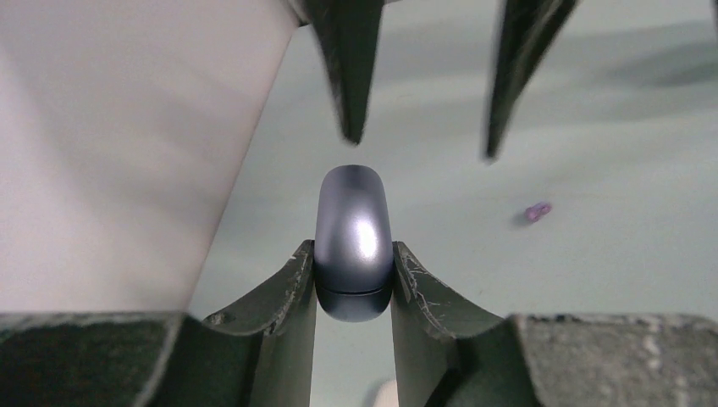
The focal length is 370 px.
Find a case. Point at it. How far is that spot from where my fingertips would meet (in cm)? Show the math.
Where the fingertips would meet: at (357, 250), depth ≈ 14.9 cm
Case: at (354, 242), depth ≈ 11.9 cm
Forward = object depth - fingertip depth = 11.9 - 14.9 = -3.0 cm
Right of the fingertips ≈ -0.1 cm
Down from the fingertips ≈ -0.7 cm
Straight-line distance = sqrt(forward^2 + right^2 + down^2) = sqrt((-3.0)^2 + (-0.1)^2 + (-0.7)^2) = 3.1 cm
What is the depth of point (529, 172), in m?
0.450
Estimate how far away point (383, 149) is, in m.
0.565
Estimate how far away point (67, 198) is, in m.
0.464
